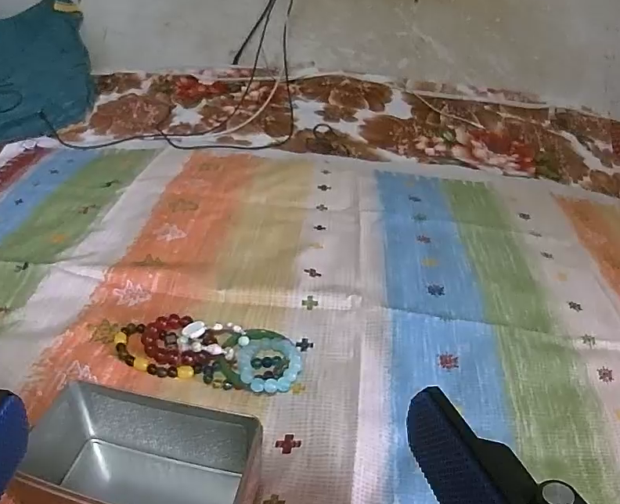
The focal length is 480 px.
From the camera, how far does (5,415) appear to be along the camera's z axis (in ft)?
0.282

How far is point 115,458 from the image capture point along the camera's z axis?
31.3 centimetres

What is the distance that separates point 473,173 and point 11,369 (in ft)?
2.585

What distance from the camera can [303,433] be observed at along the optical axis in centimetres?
35.9

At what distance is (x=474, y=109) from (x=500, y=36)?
0.209 meters

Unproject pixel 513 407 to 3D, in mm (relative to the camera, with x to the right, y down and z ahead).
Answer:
(190, 137, 395)

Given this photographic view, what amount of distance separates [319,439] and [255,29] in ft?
3.281

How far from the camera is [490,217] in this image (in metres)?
0.704

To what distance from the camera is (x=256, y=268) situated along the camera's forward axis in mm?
545

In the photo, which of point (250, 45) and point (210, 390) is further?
point (250, 45)

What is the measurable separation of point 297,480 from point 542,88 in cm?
108.9

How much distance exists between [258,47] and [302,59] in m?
0.111

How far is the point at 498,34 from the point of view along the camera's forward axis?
0.998 metres

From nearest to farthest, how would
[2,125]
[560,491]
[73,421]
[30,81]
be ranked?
[560,491] → [73,421] → [2,125] → [30,81]

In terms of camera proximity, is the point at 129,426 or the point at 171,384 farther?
the point at 171,384

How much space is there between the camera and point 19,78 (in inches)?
36.62

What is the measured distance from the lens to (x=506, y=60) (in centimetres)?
102.5

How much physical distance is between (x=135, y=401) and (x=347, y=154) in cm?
66.3

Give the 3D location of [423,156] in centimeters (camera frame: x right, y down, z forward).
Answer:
(22.1, -18.0, 89.4)

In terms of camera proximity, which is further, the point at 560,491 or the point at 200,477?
the point at 200,477

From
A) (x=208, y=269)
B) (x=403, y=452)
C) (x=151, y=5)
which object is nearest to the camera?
(x=403, y=452)

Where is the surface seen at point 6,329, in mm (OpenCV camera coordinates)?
(-301, 78, 409)

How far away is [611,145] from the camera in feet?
3.113
